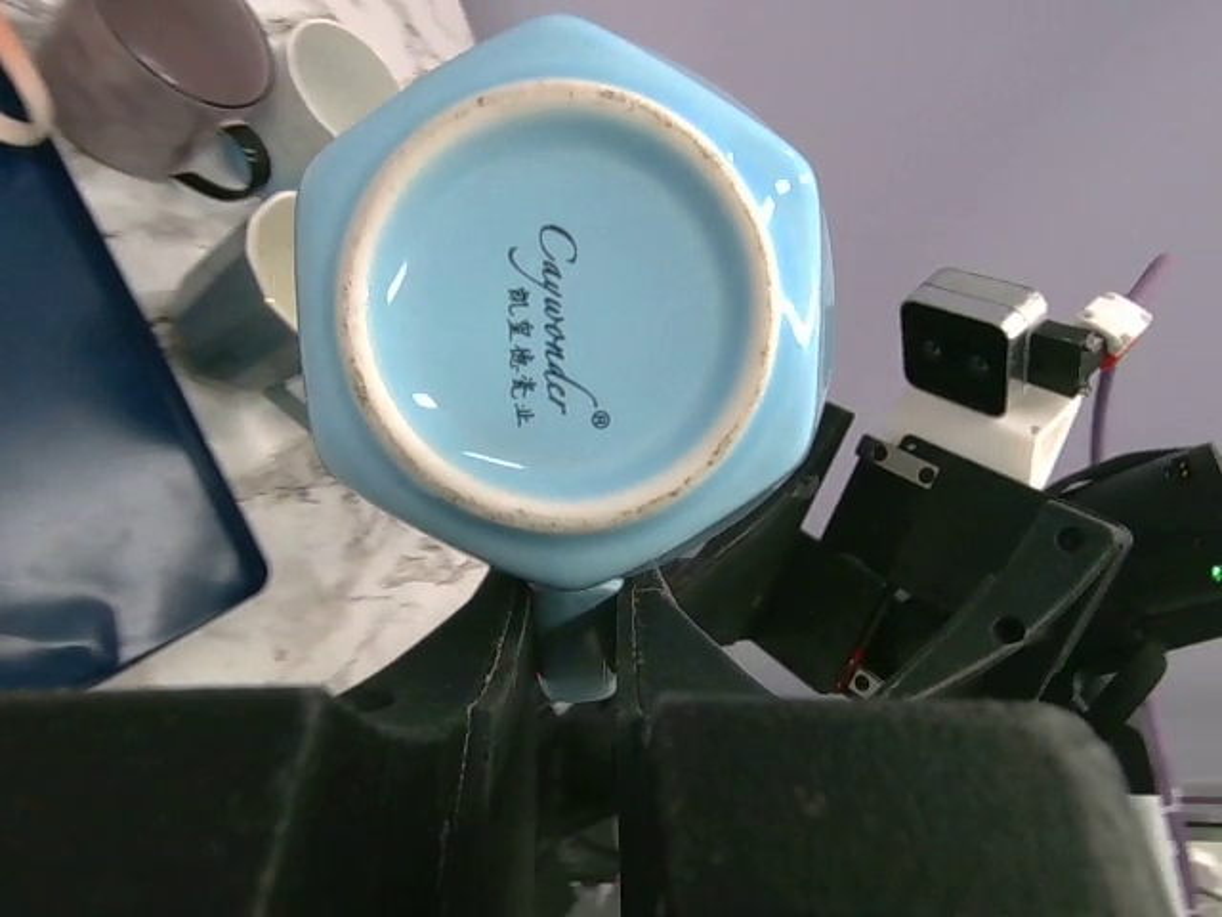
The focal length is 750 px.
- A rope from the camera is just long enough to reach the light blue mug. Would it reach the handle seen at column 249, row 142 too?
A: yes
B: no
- B: no
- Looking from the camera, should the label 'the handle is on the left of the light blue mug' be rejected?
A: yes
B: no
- B: no
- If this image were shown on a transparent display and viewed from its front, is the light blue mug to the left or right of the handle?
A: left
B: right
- B: right
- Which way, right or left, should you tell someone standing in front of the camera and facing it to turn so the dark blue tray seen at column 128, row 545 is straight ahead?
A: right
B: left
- A: right
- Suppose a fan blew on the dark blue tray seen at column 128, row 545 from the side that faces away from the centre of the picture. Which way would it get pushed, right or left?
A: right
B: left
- A: right
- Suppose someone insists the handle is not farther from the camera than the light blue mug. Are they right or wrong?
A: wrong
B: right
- A: wrong
